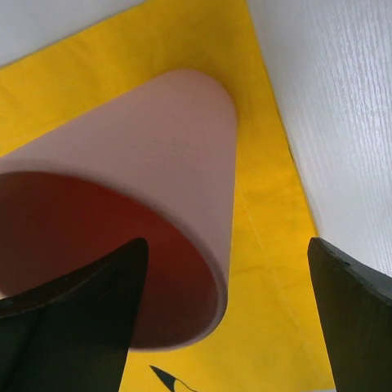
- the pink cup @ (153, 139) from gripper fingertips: 0.067 meters.
